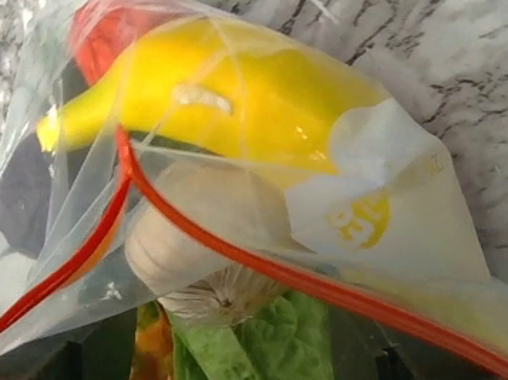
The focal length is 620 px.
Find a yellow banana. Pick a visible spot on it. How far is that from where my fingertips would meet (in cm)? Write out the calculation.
Where the fingertips would meet: pixel (233, 295), depth: about 14.9 cm
Yellow banana: pixel (218, 86), depth: about 16.7 cm
Ahead = object depth - fingertip depth = 16.7 - 14.9 = 1.8 cm
Right of the fingertips: about -0.5 cm
Down from the fingertips: about -5.4 cm
Total distance = sqrt(ahead^2 + right^2 + down^2) = sqrt(1.8^2 + (-0.5)^2 + (-5.4)^2) = 5.7 cm
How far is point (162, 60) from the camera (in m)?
0.178
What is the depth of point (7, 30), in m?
0.367
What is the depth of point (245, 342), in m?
0.202
